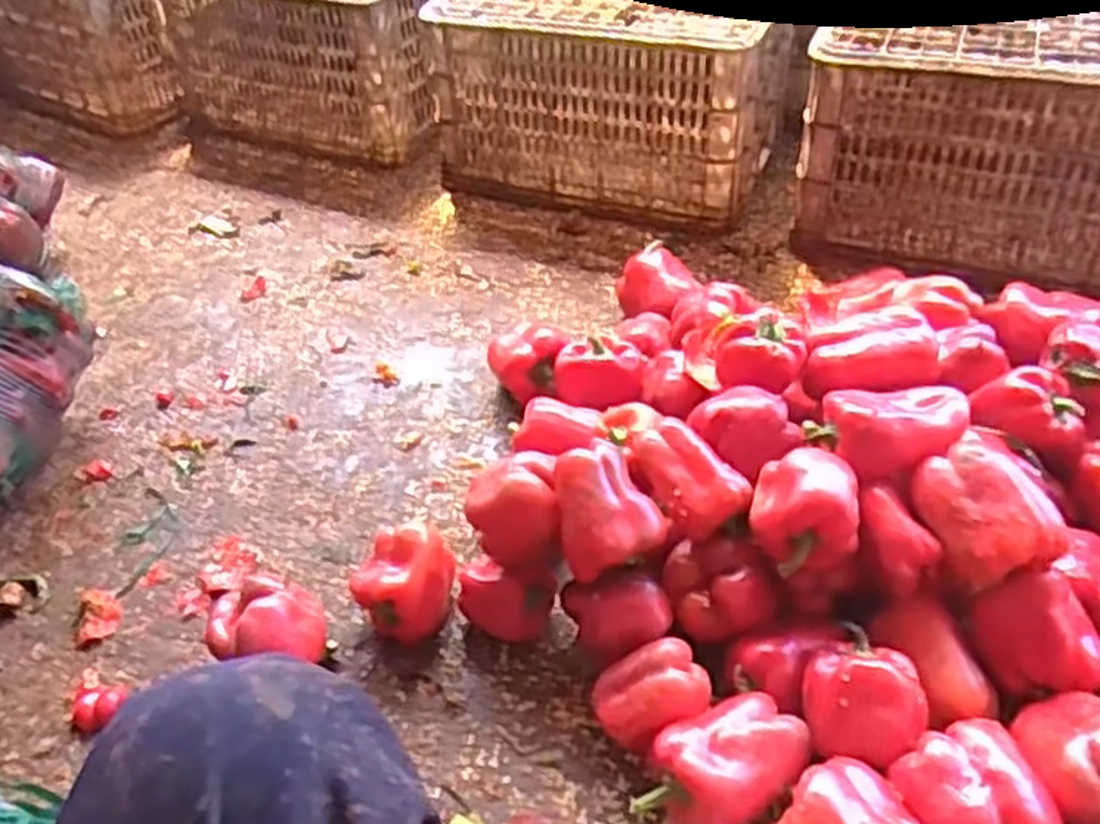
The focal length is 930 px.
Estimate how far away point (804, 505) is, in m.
0.735
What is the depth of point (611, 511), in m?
0.768
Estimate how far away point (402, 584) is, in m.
0.826
